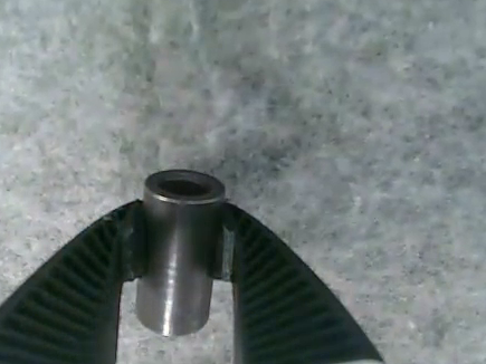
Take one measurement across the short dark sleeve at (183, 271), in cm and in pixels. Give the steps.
Real span ≈ 4.0 cm
Edges: (177, 335), (193, 171)
Apparent span = sqrt((193 - 177)^2 + (335 - 171)^2) = 165 px
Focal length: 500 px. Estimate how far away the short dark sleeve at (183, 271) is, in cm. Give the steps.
Depth = focal length * real span / apparent span = 500 * 4.0 / 165 = 12.1 cm
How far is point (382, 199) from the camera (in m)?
0.136
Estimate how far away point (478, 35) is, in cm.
11.7
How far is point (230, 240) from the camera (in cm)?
11.5
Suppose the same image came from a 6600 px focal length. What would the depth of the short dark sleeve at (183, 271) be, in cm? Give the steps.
Depth = focal length * real span / apparent span = 6600 * 4.0 / 165 = 160.0 cm
